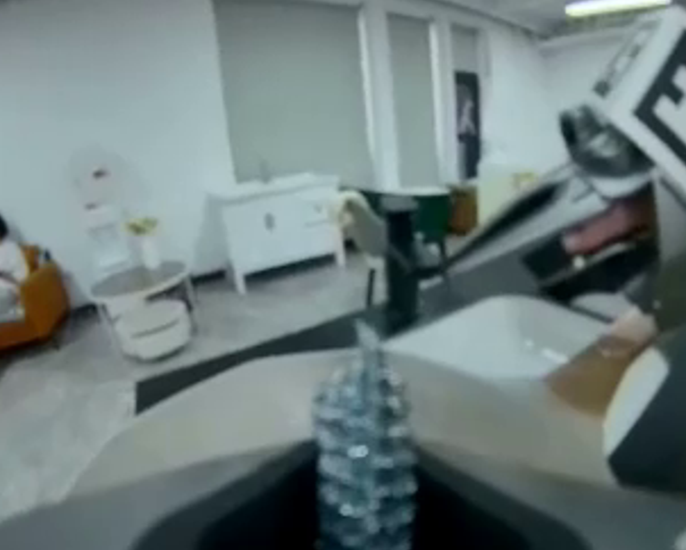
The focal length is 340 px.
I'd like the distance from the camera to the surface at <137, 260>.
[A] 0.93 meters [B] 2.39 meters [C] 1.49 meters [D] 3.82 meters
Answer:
[B] 2.39 meters
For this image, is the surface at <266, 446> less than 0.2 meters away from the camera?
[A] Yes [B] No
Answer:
[B] No
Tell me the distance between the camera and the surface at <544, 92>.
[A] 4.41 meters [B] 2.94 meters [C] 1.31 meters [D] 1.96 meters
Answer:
[A] 4.41 meters
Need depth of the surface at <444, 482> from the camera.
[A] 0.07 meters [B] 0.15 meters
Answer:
[A] 0.07 meters
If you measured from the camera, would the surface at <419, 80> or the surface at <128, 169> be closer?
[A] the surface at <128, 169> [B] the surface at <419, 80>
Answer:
[A] the surface at <128, 169>
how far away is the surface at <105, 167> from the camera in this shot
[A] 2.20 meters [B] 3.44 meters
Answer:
[A] 2.20 meters
